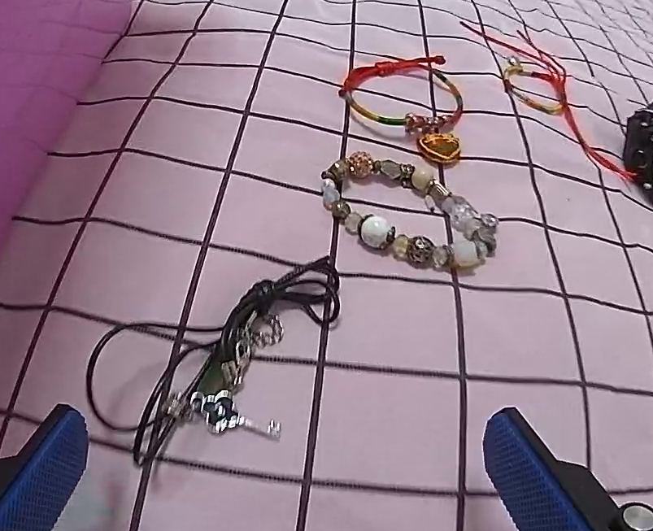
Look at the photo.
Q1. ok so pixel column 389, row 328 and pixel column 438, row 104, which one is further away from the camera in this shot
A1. Pixel column 438, row 104

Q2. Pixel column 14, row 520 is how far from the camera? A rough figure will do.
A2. About 3 inches

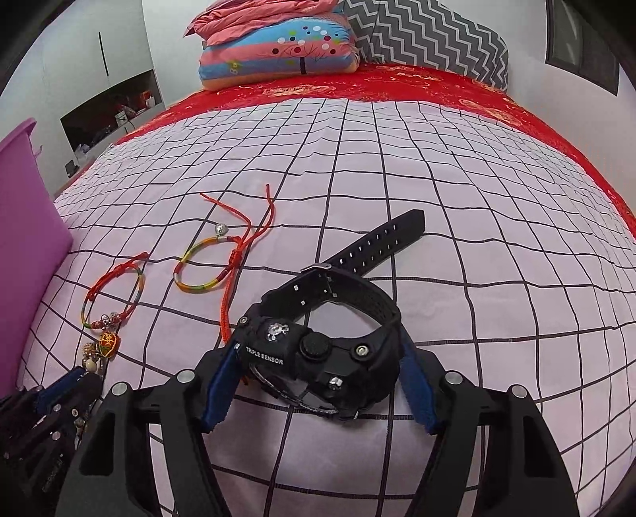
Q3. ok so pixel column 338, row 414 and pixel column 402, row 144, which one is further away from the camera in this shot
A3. Pixel column 402, row 144

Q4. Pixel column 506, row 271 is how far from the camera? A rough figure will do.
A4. About 5 inches

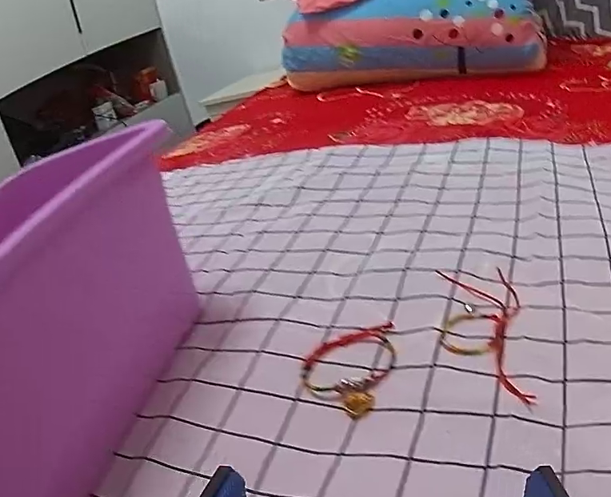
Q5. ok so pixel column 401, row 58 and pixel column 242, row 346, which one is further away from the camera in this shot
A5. Pixel column 401, row 58

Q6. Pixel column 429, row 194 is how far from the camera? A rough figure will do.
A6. About 23 inches

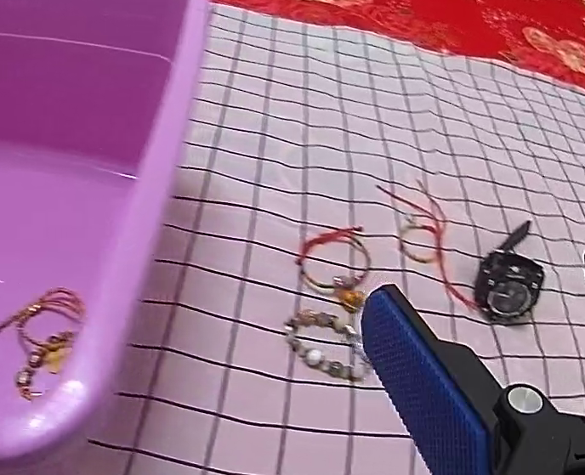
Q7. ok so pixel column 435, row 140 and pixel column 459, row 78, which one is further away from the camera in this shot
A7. Pixel column 459, row 78

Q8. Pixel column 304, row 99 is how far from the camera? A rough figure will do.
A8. About 24 inches

